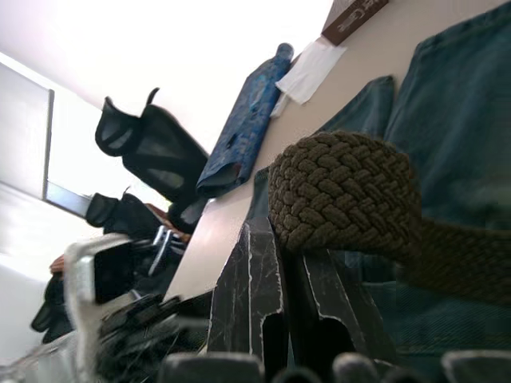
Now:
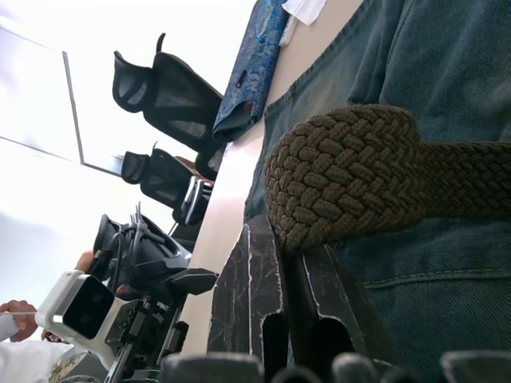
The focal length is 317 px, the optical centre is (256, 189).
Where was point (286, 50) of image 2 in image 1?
[276, 122]
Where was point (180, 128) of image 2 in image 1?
[157, 177]
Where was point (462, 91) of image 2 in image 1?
[449, 187]
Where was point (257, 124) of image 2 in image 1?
[243, 185]
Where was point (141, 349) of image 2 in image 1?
out of view
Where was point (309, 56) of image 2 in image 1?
[301, 131]
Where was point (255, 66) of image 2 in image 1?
[246, 132]
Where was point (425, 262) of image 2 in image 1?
[425, 335]
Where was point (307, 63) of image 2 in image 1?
[299, 137]
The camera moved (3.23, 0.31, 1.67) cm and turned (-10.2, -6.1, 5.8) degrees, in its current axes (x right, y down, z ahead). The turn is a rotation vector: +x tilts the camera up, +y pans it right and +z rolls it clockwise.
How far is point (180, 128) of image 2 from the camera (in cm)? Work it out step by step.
Match in image 1: (157, 177)
Lens distortion: small
Without the rotation = (157, 177) rotated by (10.2, 6.1, -5.8) degrees = (188, 129)
Parallax in x = 188 - 180 = 8 px, too small to triangulate
Depth by eye ≈ 135.2 cm
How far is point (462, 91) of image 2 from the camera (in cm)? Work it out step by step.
Match in image 1: (449, 187)
Lens distortion: small
Without the rotation = (449, 187) rotated by (10.2, 6.1, -5.8) degrees = (500, 104)
Parallax in x = 500 - 462 = 38 px
Pixels from centre = 500 - 256 = 244 px
Depth = (focal length * move right - pixels from centre * move ahead) / parallax = (317 * 3.23 - 244 * 1.67) / 38 = (1023.91 - 407.48) / 38 = 616.43 / 38 = 16.2 cm
